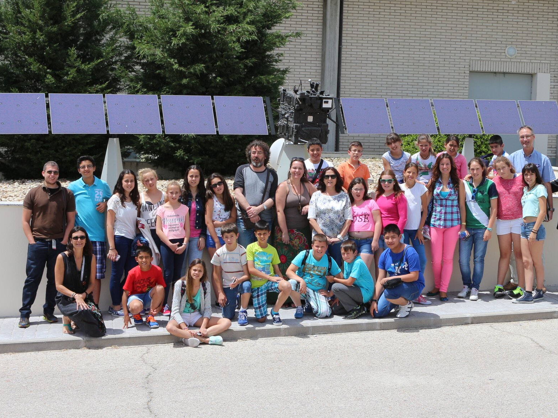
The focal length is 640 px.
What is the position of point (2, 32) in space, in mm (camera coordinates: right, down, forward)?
(-6012, -3840, 14069)

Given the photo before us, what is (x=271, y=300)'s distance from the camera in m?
7.97

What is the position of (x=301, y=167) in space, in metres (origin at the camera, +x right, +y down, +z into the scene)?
(0.27, -0.51, 7.78)

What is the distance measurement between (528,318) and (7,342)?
5.77 m

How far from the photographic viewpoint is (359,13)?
18.7m

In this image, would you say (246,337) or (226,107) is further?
(226,107)

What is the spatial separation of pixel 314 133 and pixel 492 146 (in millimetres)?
2516

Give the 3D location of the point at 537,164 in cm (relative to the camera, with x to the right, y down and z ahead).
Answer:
(353, -61, 868)

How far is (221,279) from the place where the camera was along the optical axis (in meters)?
7.22

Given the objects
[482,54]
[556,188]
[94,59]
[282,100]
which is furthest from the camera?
[482,54]

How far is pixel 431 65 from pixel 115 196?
14.3 m

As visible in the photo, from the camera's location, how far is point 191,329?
677 centimetres

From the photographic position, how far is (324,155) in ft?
54.8

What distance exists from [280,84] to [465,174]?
6.85m

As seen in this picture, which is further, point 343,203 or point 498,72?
point 498,72

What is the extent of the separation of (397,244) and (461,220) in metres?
1.39

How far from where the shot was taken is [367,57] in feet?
61.6

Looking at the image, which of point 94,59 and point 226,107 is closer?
point 226,107

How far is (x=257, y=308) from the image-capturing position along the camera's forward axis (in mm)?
7048

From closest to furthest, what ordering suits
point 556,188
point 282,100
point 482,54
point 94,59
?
point 556,188 < point 282,100 < point 94,59 < point 482,54

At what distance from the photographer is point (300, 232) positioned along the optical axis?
7883mm

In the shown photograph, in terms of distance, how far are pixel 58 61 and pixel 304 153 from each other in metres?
6.88

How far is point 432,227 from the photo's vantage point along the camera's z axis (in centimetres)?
819
